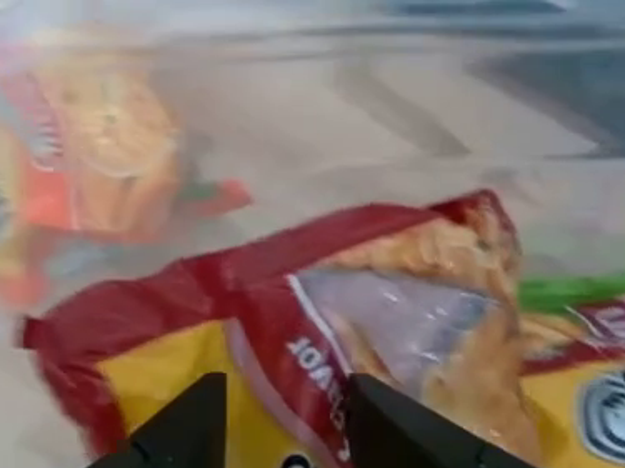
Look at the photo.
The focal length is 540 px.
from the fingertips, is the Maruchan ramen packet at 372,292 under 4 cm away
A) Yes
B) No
A
